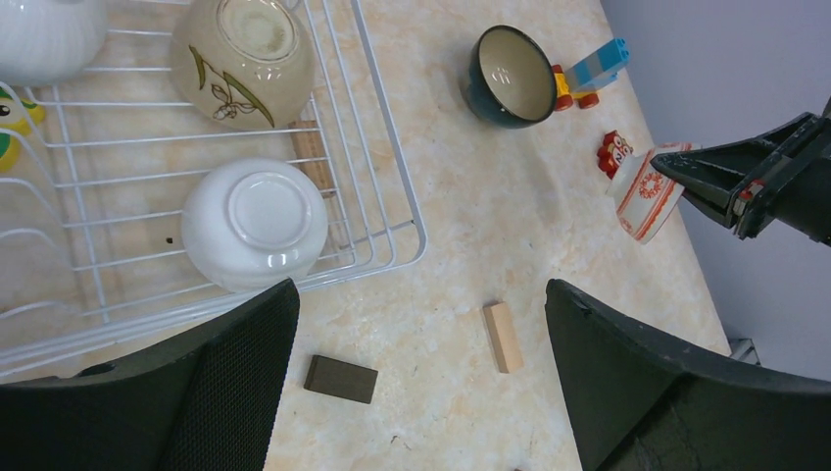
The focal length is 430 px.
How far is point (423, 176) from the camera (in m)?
0.48
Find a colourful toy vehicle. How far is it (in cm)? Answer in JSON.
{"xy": [593, 70], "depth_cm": 56.7}
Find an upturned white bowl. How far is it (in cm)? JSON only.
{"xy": [255, 221], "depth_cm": 30.0}
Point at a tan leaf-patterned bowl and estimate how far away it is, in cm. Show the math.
Pixel: (245, 58)
Edge pixels: (171, 65), (315, 65)
Size in the image = 315 - 171 = 144 px
Physical size ≈ 10.9 cm
Depth = focal length × physical size / size in the image = 430 × 10.9 / 144 = 32.5 cm
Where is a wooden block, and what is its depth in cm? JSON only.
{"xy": [309, 152], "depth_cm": 40.0}
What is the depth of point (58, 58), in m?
0.26
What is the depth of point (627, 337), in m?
0.09
